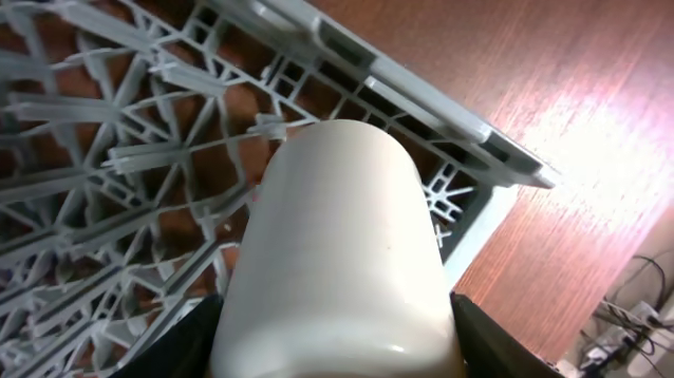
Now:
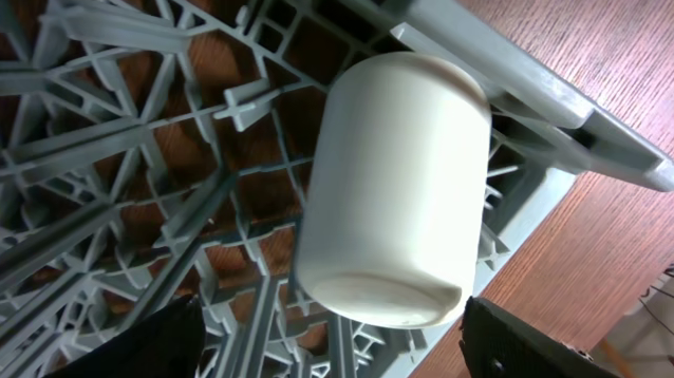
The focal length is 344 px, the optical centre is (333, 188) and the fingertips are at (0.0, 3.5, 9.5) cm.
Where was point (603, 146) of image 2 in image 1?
[510, 159]
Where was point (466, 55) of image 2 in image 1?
[412, 97]
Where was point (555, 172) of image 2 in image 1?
[498, 189]
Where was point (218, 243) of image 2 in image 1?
[232, 244]
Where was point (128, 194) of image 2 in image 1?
[167, 201]
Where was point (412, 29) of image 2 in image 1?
[376, 80]
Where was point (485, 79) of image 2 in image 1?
[431, 116]
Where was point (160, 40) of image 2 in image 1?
[207, 87]
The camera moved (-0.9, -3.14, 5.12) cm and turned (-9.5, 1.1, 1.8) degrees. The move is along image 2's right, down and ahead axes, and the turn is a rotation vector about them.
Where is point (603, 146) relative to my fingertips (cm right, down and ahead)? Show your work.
Same point in image 1: (510, 159)
Lens distortion: small
With the camera's turn undone = (510, 159) rotated by (9.5, -1.1, -1.8) degrees = (505, 95)
Disparity in x = 505 - 603 = -98 px
Pixels from centre = 505 - 333 = 172 px
Depth = (focal length * move right - pixels from centre * move ahead) / disparity = (344 * (-0.9) - 172 * 5.12) / (-98) = (-309.6 - 880.64) / (-98) = -1190.24 / (-98) = 12.1 cm
Right of the camera = (x - centre x) * depth / focal length = (603 - 333) * 12.1 / 344 = 9.5 cm
Down from the camera = (y - centre y) * depth / focal length = (146 - 188) * 12.1 / 344 = -1.5 cm
From the fingertips = (right, down, depth) - fingertips = (9.5, -1.5, 12.1) - (0.0, 3.5, 9.5) = (9.5, -5.0, 2.6) cm
Between the fingers? no
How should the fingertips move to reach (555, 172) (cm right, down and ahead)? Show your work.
Same point in image 1: (498, 189)
Lens distortion: small
With the camera's turn undone = (498, 189) rotated by (9.5, -1.1, -1.8) degrees = (491, 127)
Disparity in x = 491 - 555 = -64 px
Pixels from centre = 491 - 333 = 158 px
Depth = (focal length * move right - pixels from centre * move ahead) / disparity = (344 * (-0.9) - 158 * 5.12) / (-64) = (-309.6 - 808.96) / (-64) = -1118.56 / (-64) = 17.5 cm
Right of the camera = (x - centre x) * depth / focal length = (555 - 333) * 17.5 / 344 = 11.3 cm
Down from the camera = (y - centre y) * depth / focal length = (172 - 188) * 17.5 / 344 = -0.8 cm
From the fingertips = (right, down, depth) - fingertips = (11.3, -0.8, 17.5) - (0.0, 3.5, 9.5) = (11.3, -4.3, 8.0) cm
Between the fingers? no
